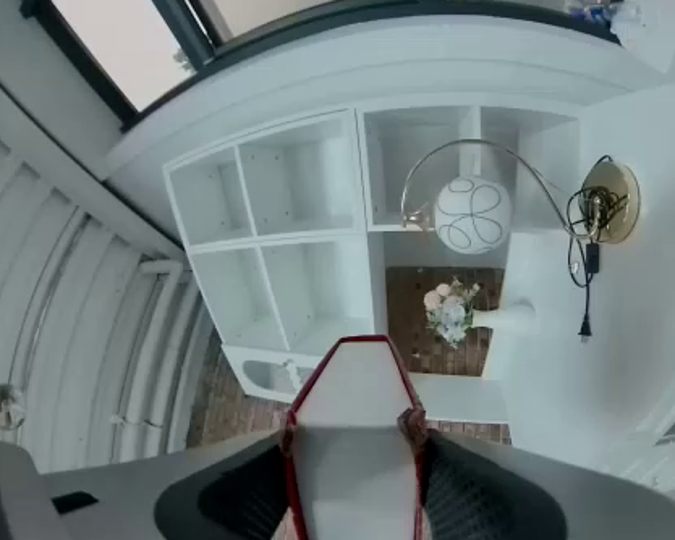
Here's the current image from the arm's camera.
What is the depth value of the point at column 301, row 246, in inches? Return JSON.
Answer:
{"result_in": 39.4}
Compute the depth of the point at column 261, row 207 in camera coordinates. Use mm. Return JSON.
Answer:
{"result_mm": 763}
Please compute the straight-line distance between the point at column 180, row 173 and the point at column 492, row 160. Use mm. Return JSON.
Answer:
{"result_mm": 1101}
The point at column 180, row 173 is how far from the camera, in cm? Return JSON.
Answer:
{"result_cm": 80.6}
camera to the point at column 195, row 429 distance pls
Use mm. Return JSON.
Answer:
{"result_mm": 1365}
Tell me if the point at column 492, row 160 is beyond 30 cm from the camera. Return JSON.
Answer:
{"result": true}
